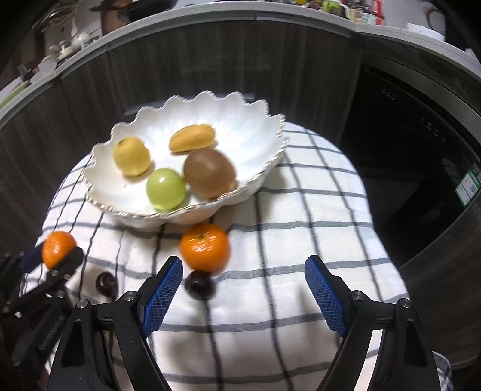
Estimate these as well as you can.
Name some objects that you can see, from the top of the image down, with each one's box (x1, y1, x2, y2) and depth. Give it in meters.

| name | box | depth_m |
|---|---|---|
| white scalloped bowl | [82, 91, 287, 229] | 0.269 |
| white checkered tablecloth | [39, 123, 407, 391] | 0.138 |
| yellow mango | [169, 124, 215, 153] | 0.258 |
| yellow round fruit | [113, 137, 151, 176] | 0.213 |
| brown kiwi | [183, 148, 237, 200] | 0.191 |
| green apple | [146, 168, 186, 210] | 0.189 |

